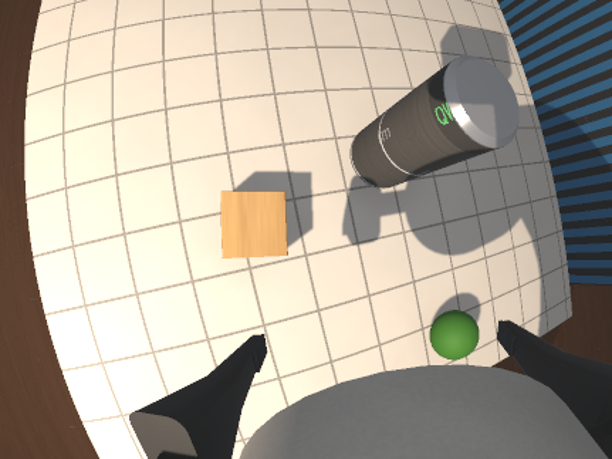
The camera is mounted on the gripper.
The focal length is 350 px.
**Question:** is the cube near x=253, y=223 nearer to camera compared to the can near x=438, y=124
1: No 2: Yes
**Answer:** 1

**Question:** is the ball near x=455, y=334 nearer to camera compared to the spot at pixel x=581, y=317
1: Yes 2: No
**Answer:** 1

**Question:** is the spot at pixel x=446, y=158 nearer to camera compared to the spot at pixel x=533, y=3
1: No 2: Yes
**Answer:** 2

